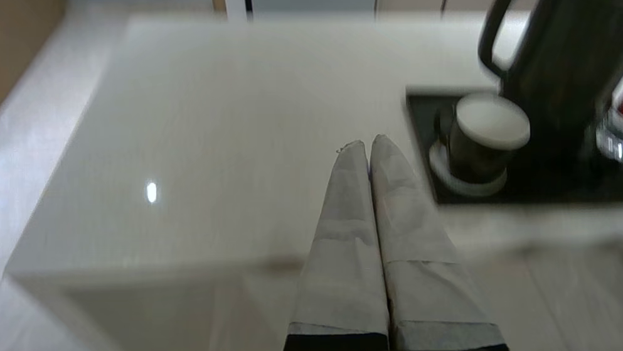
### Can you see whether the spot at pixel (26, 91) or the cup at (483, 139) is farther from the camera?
The spot at pixel (26, 91).

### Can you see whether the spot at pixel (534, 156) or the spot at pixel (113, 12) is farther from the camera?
The spot at pixel (113, 12).

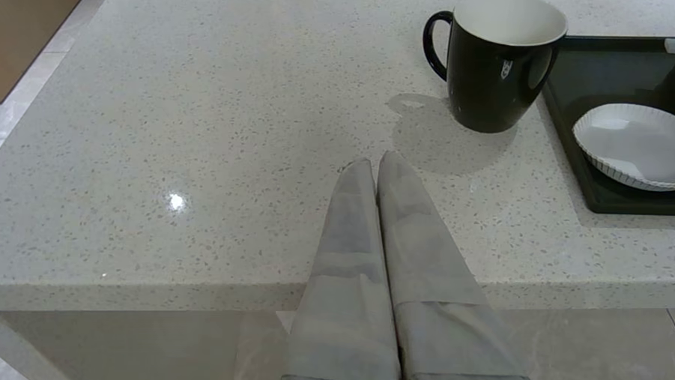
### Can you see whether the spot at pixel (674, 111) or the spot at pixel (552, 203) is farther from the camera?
The spot at pixel (674, 111).

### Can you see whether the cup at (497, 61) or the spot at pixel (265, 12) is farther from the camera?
The spot at pixel (265, 12).

